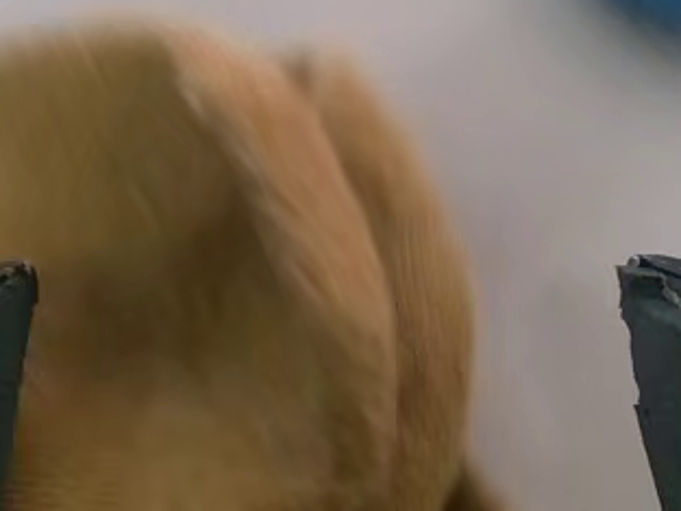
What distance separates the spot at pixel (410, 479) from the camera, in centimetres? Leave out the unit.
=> 9.0
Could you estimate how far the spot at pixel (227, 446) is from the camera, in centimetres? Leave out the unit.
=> 9.0
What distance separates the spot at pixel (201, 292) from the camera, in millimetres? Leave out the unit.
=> 104
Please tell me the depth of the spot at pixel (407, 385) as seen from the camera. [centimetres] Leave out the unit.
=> 9.3
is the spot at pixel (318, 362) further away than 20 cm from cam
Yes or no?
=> No.
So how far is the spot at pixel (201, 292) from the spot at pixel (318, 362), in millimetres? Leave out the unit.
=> 25
